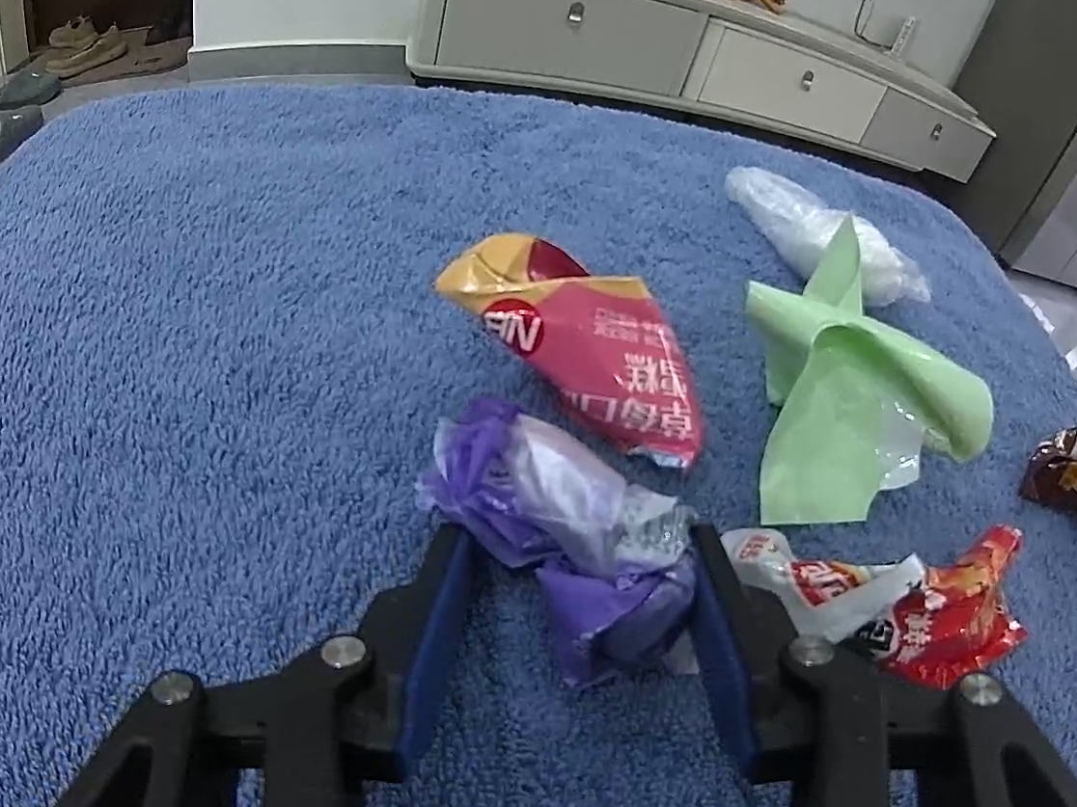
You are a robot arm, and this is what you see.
**Question:** Checking: how far is the red-and-yellow snack bag from my camera right now in cm? Digits only.
**Answer:** 13.6

**Question:** Distance of the crumpled purple wrapper @ [568, 545] relative to the green sheet @ [848, 410] in cm? Digits only.
**Answer:** 9.0

**Question:** Which is nearer in depth, the red crumpled packet or the green sheet?
**Answer:** red crumpled packet

**Question:** how long the red-and-yellow snack bag in real life
Use cm. Digits only.
**Answer:** 7.4

**Question:** Taking depth into account, what's the distance between the red crumpled packet @ [916, 603] and the blue shaggy rug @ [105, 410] in cm? Digits only.
**Answer:** 21.1

